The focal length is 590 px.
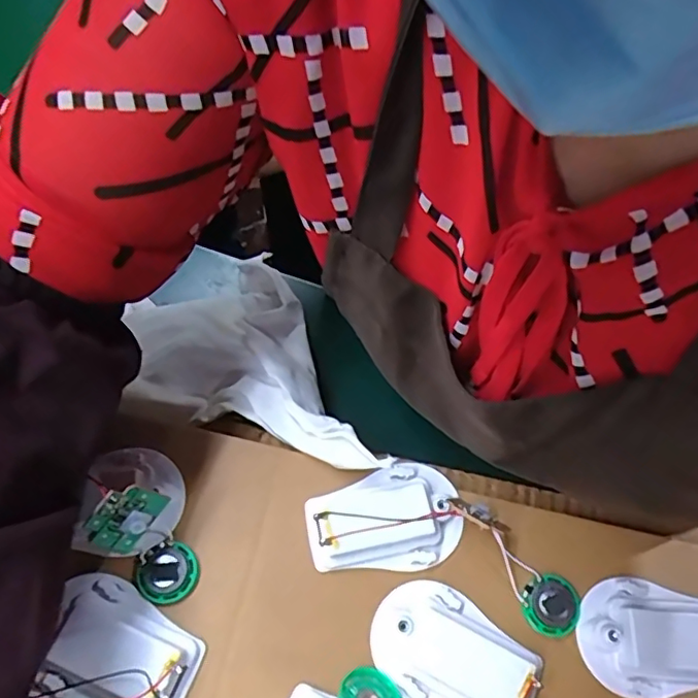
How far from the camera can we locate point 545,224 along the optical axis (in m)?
0.201

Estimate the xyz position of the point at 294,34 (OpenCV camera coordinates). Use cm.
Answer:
(-1.8, -10.6, 19.7)

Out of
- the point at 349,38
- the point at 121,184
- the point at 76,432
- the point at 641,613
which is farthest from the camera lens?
the point at 641,613

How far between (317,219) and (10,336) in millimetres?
129

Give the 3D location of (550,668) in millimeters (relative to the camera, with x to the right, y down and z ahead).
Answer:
(98, 155, 285)

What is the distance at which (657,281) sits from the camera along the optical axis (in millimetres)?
188

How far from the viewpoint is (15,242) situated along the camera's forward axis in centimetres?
21.9

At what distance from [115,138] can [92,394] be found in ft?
0.336

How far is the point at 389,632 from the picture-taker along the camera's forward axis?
283 millimetres

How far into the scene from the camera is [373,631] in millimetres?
285

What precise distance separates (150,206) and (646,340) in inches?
7.59

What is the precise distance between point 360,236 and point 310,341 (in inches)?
5.43

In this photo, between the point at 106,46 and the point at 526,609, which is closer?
the point at 106,46

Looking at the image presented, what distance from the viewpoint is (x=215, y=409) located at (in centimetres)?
33.8

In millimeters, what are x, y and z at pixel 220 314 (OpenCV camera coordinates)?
(-81, -21, 370)

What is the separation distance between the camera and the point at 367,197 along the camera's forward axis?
0.226 metres

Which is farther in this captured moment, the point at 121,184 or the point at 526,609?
the point at 526,609

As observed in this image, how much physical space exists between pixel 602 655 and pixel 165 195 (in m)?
0.290

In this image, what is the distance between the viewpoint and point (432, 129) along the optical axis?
0.207 meters

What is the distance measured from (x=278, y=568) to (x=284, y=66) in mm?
229

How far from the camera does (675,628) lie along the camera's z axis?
0.913 ft

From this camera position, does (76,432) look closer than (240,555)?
Yes

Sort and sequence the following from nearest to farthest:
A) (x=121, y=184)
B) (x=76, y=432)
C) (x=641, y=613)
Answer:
(x=121, y=184), (x=76, y=432), (x=641, y=613)
